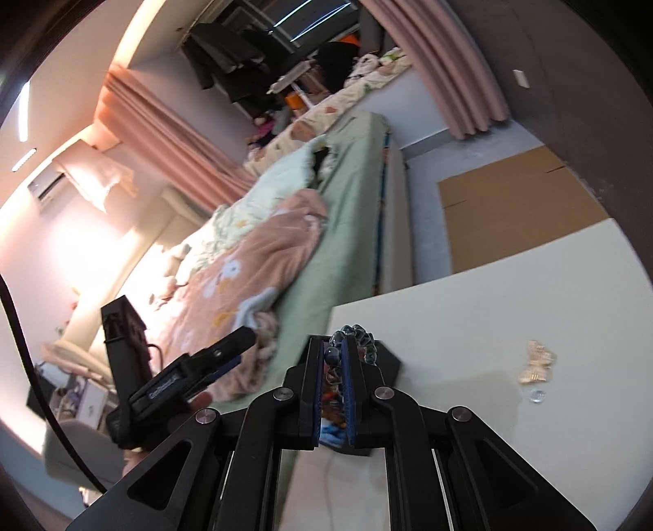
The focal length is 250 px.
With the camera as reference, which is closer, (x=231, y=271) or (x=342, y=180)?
(x=231, y=271)

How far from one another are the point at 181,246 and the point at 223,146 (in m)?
1.022

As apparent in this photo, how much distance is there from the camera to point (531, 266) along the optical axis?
21.8 cm

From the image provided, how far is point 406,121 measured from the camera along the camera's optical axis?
4.368 ft

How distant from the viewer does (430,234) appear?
1012 millimetres

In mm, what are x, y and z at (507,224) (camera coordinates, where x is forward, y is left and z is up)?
(756, -664, 215)

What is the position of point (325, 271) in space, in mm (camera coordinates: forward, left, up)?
(497, 8, 19)

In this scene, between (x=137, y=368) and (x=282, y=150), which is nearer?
(x=137, y=368)

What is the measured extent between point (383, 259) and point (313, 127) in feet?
4.300

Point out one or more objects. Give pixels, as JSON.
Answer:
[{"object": "dark bead bracelet", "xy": [357, 332]}]

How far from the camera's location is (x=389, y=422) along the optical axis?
0.216 feet

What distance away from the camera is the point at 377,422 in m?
0.067

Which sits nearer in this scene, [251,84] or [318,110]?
[318,110]

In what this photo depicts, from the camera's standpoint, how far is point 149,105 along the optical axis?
1283 millimetres

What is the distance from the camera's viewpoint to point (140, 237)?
5.941 feet

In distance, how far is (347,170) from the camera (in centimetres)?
78.5

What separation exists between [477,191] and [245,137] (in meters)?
2.113

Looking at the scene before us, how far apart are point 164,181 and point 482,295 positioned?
270.5cm
